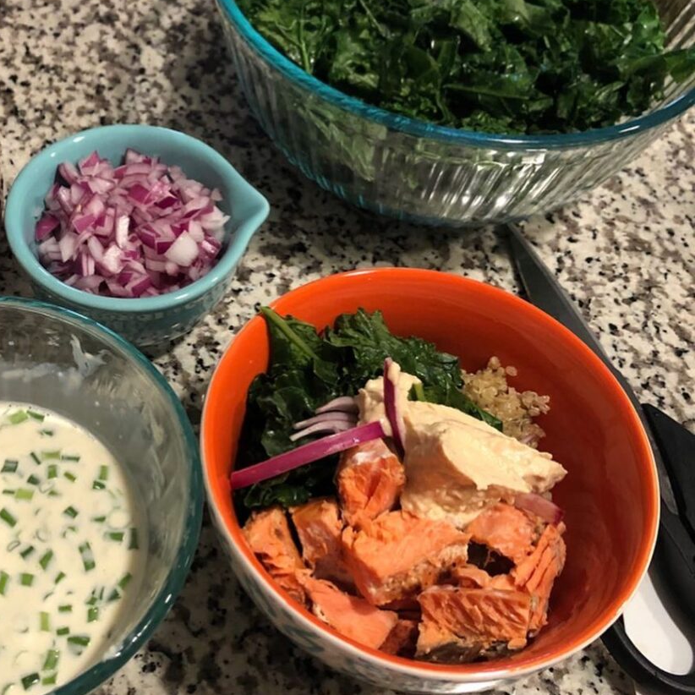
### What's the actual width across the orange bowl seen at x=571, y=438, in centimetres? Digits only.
15.5

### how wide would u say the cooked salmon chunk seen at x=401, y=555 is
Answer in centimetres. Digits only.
2.6

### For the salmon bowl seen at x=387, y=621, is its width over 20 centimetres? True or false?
False.

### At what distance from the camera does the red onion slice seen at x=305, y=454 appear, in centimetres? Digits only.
43.8

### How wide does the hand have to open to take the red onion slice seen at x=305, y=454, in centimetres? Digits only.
0.6

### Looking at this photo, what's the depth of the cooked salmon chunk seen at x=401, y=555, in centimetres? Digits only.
41.8

